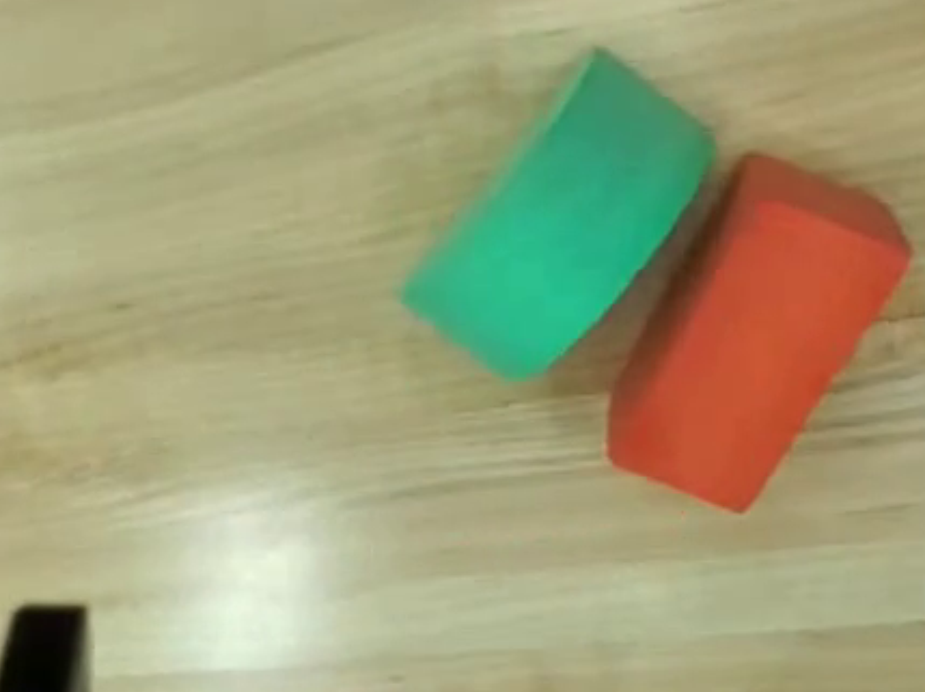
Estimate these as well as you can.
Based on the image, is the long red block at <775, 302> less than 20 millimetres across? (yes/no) no
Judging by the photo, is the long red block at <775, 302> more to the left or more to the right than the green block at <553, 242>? right
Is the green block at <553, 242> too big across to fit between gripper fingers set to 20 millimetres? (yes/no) yes
